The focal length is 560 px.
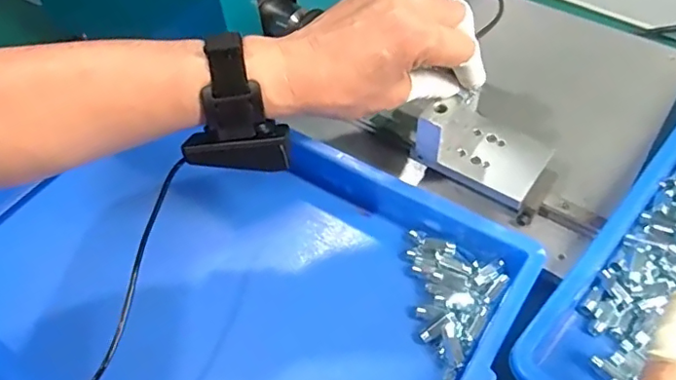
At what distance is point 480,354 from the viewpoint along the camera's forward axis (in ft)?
1.145

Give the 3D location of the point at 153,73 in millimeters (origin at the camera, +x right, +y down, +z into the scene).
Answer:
(-107, -67, 323)

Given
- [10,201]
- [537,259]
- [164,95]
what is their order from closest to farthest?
[164,95]
[537,259]
[10,201]

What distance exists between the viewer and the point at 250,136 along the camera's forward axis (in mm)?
368

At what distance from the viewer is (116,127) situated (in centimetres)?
32.9

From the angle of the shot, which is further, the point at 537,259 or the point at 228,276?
the point at 228,276

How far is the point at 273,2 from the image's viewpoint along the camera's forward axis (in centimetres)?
47.6

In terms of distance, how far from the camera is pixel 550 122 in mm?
489

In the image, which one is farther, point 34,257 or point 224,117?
point 34,257

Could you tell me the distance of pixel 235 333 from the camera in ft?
1.327

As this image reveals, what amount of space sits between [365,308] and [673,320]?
8.07 inches

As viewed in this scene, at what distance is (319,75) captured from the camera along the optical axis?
33.5 cm

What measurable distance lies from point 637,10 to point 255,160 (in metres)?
0.481

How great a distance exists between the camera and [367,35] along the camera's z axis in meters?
0.332

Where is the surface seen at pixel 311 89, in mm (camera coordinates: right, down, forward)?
(-16, -61, 338)

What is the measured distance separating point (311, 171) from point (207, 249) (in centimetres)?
10.7

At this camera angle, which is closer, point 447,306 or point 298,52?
point 298,52

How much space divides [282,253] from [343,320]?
0.247 feet

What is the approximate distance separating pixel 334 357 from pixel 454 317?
0.089m

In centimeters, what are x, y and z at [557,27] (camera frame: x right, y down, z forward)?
(23.0, -17.0, 58.4)

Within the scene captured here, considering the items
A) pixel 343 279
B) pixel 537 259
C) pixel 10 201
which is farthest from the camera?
pixel 10 201

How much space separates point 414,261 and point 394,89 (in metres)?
0.141

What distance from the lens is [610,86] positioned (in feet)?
1.856
